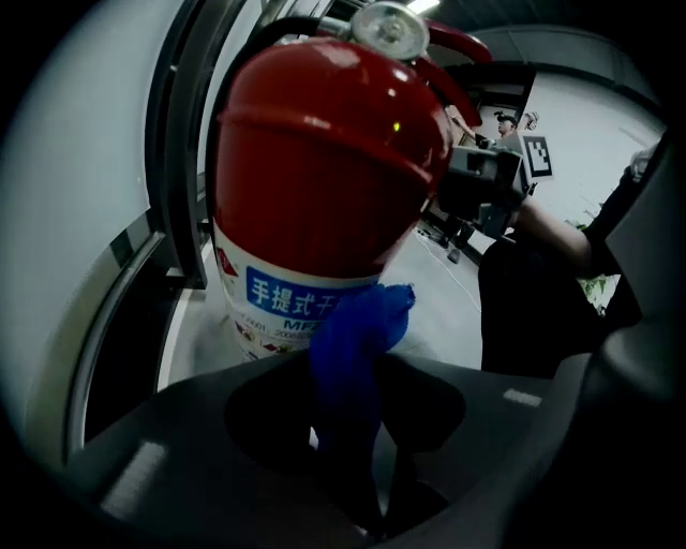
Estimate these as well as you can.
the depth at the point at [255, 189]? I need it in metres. approx. 0.046 m
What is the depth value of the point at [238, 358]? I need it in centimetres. approx. 26.1 cm
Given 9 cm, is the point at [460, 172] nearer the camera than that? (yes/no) no
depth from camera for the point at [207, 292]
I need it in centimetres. approx. 33.4 cm
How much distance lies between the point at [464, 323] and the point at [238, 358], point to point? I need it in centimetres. approx. 88.9 cm
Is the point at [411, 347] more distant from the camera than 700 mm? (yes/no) no
